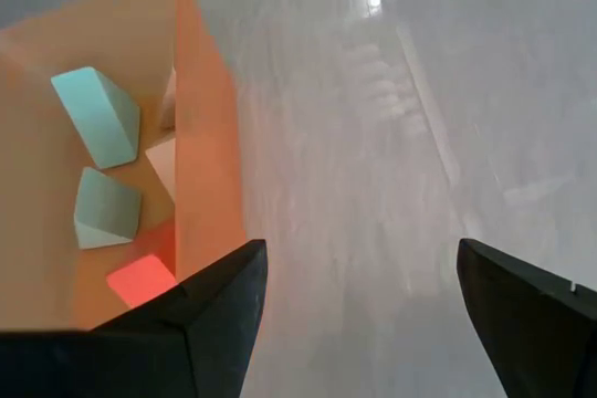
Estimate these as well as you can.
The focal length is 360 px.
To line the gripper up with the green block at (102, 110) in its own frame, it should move 14.2 centimeters to the left and 3.1 centimeters up.
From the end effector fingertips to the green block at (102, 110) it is 19.0 centimeters.
